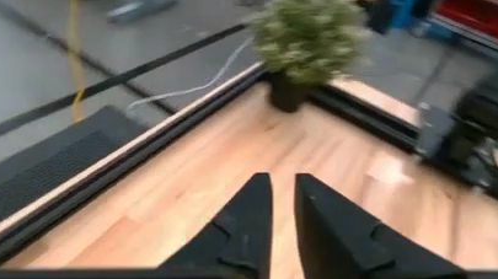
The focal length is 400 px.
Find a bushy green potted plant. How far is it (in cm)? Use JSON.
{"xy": [309, 31], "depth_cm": 57.9}
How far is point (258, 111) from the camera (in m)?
0.68
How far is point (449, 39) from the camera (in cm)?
405.9
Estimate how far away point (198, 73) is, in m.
2.43
